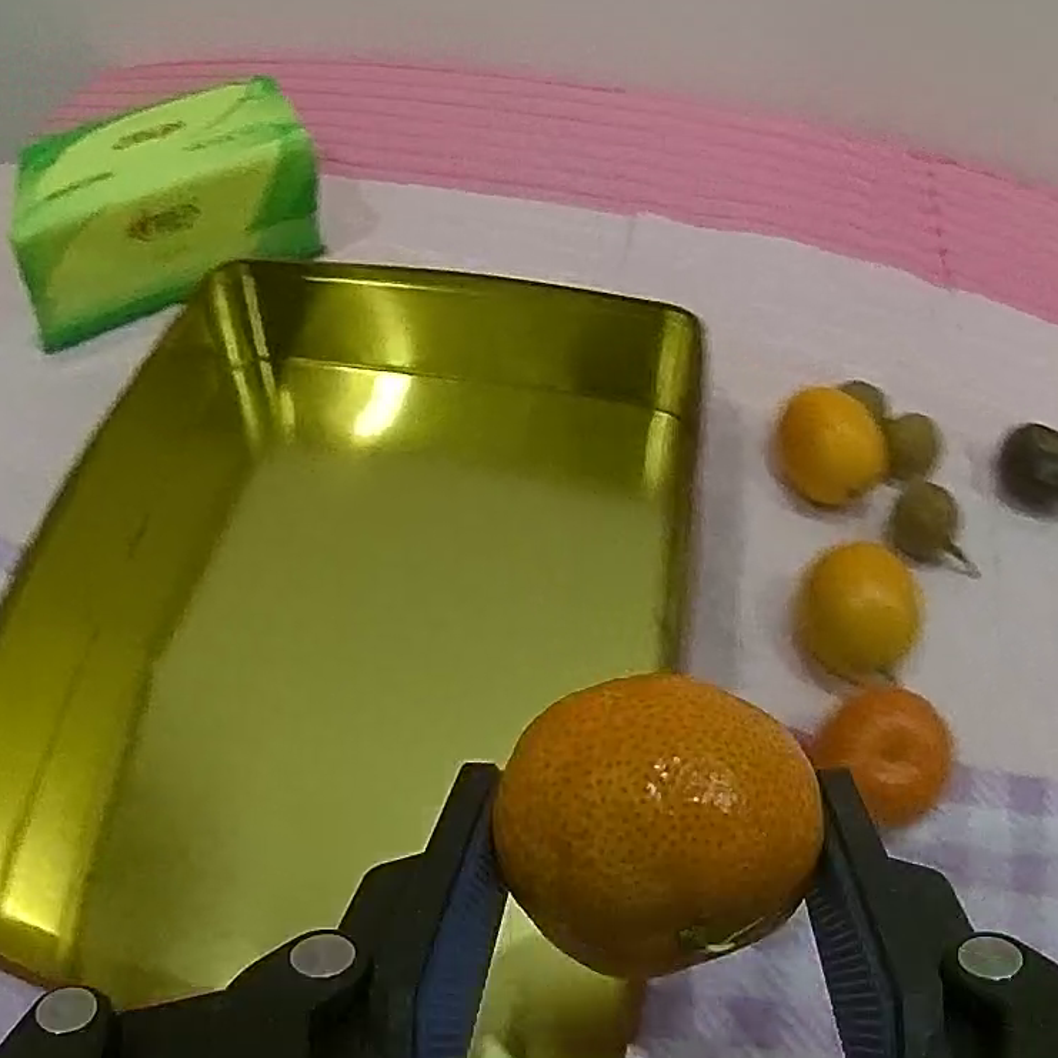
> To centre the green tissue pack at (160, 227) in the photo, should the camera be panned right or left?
Left.
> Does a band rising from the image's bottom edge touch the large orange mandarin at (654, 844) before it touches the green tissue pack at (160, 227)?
Yes.
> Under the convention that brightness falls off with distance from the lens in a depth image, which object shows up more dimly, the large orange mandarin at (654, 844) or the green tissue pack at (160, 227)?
The green tissue pack.
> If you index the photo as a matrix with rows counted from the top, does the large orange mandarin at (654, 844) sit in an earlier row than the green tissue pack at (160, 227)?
No.
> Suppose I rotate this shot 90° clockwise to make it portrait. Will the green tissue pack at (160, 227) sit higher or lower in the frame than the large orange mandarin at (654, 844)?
Higher.
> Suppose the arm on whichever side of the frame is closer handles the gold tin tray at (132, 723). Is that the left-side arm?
Yes.
